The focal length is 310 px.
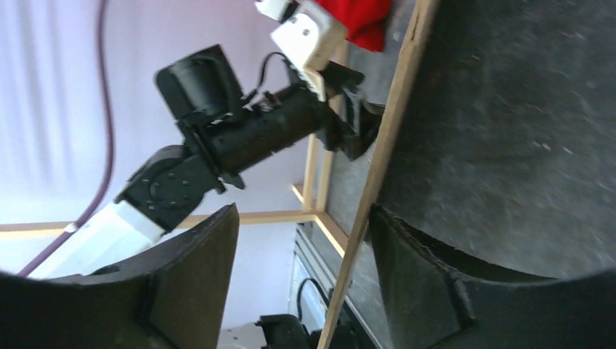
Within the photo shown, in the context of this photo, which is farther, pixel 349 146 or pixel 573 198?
pixel 349 146

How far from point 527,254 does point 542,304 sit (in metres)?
0.231

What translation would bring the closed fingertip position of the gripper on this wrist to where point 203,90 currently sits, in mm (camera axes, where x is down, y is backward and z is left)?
(-90, -122, 87)

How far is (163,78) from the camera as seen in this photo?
0.886 ft

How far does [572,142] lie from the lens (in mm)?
204

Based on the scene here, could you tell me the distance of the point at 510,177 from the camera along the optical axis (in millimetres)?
244

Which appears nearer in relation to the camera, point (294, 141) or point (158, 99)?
point (294, 141)

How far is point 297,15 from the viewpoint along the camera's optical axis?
24.7 centimetres

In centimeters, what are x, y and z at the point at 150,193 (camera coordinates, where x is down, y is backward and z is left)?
(1.6, -28.2, 14.0)

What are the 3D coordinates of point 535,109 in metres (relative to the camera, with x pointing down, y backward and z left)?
(-0.048, -0.226, -0.166)

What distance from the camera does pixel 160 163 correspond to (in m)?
0.281

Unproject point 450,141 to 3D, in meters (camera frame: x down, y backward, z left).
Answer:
(-0.033, -0.301, -0.139)

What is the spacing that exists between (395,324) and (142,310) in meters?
0.082

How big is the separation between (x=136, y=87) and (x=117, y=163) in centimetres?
13.8

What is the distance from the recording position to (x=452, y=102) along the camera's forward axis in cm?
29.8

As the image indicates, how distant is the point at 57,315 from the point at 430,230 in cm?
32.9

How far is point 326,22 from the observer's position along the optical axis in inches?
9.58

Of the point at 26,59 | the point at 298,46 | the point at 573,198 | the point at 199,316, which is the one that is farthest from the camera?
the point at 26,59

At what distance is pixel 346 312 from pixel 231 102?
0.368 metres

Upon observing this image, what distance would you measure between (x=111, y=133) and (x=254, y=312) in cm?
51.8

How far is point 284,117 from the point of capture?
30.3cm

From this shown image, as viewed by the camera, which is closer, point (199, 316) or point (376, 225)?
point (199, 316)

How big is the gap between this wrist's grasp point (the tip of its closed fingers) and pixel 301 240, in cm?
57.2

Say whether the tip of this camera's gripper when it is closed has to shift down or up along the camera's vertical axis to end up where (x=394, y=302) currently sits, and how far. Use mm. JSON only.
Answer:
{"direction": "down", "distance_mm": 27}

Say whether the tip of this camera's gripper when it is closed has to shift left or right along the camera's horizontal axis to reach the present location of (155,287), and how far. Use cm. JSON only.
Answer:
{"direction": "left", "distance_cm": 3.1}

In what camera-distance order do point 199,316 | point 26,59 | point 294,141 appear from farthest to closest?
1. point 26,59
2. point 294,141
3. point 199,316

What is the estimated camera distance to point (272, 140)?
305mm
